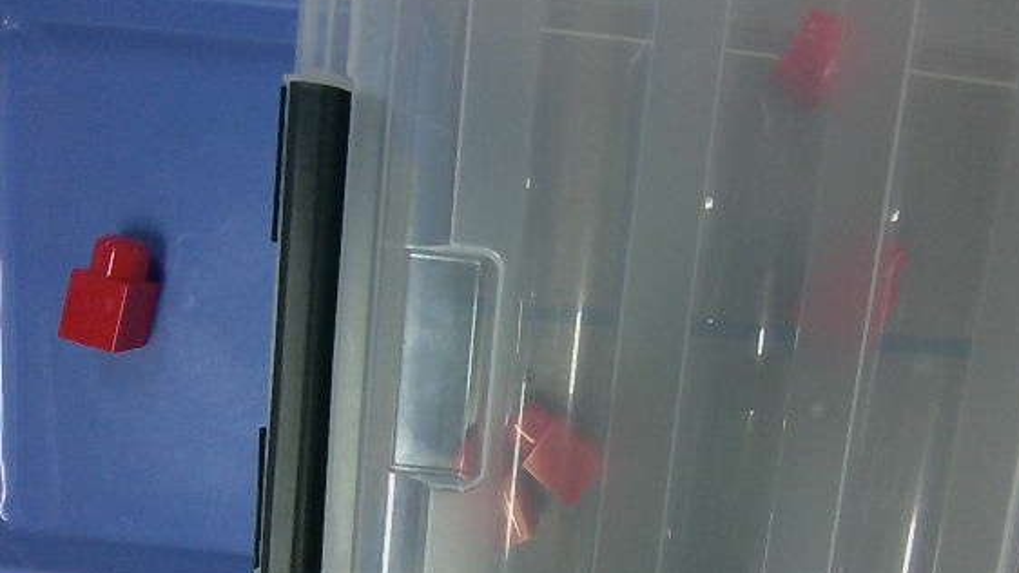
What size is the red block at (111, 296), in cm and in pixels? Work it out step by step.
True size ≈ 6.0 cm
Opposite edges: (99, 349), (126, 238)
Size in the image = √((126 - 99)² + (349 - 238)²) = 114 px
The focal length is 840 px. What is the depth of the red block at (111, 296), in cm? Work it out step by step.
Depth = focal length · true size / size in the image = 840 · 6.0 / 114 = 44.2 cm
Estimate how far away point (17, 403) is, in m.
0.465
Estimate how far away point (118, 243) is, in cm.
43.7
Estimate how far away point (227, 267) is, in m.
0.453
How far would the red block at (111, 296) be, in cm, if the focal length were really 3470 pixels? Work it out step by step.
Depth = focal length · true size / size in the image = 3470 · 6.0 / 114 = 182.6 cm
